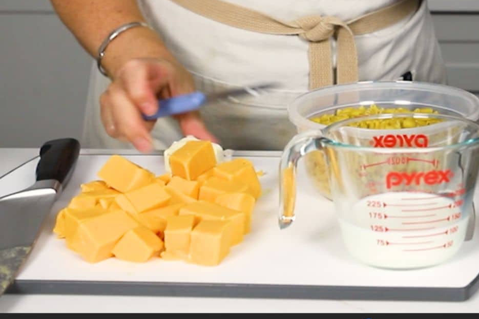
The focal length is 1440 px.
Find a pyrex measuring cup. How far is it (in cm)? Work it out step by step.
Location: (395, 186)
Edges: (280, 181), (473, 190)
Span in pixels = √((473 - 280)² + (190 - 181)²) = 193 px
Real span ≈ 12.6 cm
Depth = focal length · real span / span in pixels = 1440 · 12.6 / 193 = 94.0 cm
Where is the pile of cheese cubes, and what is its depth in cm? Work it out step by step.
Location: (162, 208)
Edges: (55, 227), (260, 192)
Span in pixels = √((260 - 55)² + (227 - 192)²) = 208 px
Real span ≈ 14.3 cm
Depth = focal length · real span / span in pixels = 1440 · 14.3 / 208 = 99.0 cm
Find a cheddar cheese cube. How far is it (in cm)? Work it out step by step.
Location: (101, 234)
Edges: (77, 251), (129, 215)
Span in pixels = √((129 - 77)² + (251 - 215)²) = 63 px
Real span ≈ 4.3 cm
Depth = focal length · real span / span in pixels = 1440 · 4.3 / 63 = 98.3 cm
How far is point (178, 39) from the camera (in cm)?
131.4
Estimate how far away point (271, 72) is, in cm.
128.2
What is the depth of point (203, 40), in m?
1.298
